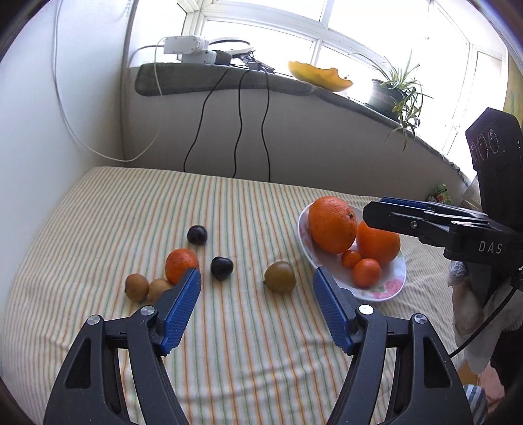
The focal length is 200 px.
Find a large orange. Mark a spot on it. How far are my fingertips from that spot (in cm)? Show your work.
Where the fingertips would meet: pixel (257, 269), depth ≈ 13.1 cm
Large orange: pixel (333, 225), depth ≈ 21.3 cm
Ahead = object depth - fingertip depth = 21.3 - 13.1 = 8.2 cm
Right of the fingertips ≈ 8.4 cm
Down from the fingertips ≈ -2.6 cm
Total distance = sqrt(ahead^2 + right^2 + down^2) = sqrt(8.2^2 + 8.4^2 + (-2.6)^2) = 12.0 cm
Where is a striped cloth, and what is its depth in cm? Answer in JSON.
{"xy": [257, 356], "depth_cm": 14.5}
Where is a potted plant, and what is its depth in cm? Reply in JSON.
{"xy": [398, 96], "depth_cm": 39.4}
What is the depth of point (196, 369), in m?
0.124
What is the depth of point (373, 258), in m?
0.224
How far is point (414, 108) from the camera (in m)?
0.341
